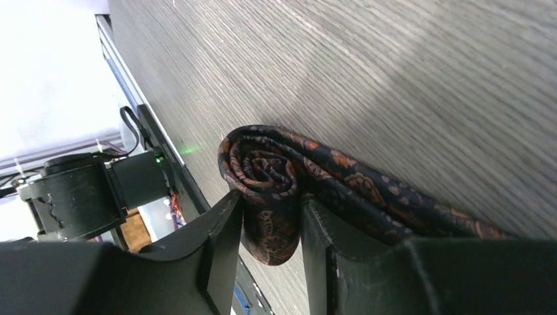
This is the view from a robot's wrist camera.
> The spot at <276, 63> closer than 23 centimetres to the lens?
Yep
> The spot at <383, 98> — depth? In cm, please. Number only.
10.1
> Find the depth of the spot at <185, 190>. In cm, please. Number only.
32.3
> Can you tell if the spot at <230, 181> is more than 33 centimetres away from the camera?
Nope
> How long would a straight line from the spot at <470, 151> to the spot at <383, 98> be? In cm, please. Number only.
3.3
> Quick one: depth of the spot at <470, 151>? In cm, please. Number only.
8.4
> Depth check: which is nearer the camera, the spot at <481, 41> or the spot at <312, 25>?
spot at <481, 41>
